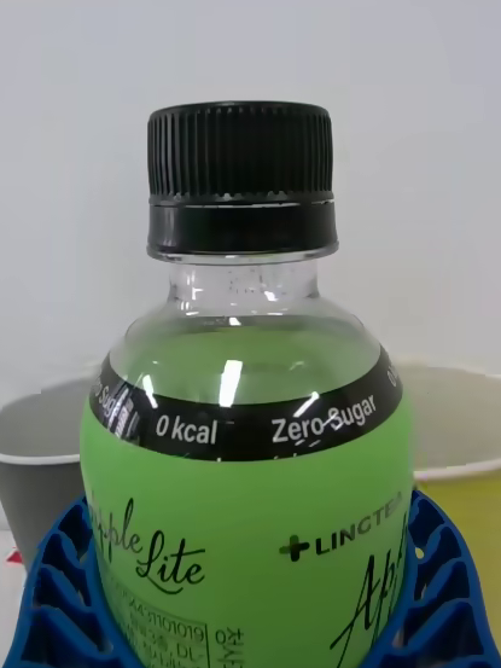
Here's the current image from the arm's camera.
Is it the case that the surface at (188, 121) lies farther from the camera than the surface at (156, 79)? no
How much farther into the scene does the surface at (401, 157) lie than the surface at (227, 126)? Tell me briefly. About 0.26 metres.
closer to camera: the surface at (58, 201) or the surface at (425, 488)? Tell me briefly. the surface at (425, 488)
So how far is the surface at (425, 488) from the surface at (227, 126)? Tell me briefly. Just about 0.22 metres.
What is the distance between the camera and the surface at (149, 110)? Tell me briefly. Maybe 0.42 metres.
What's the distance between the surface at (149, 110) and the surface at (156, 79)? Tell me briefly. It comes to 0.03 metres.
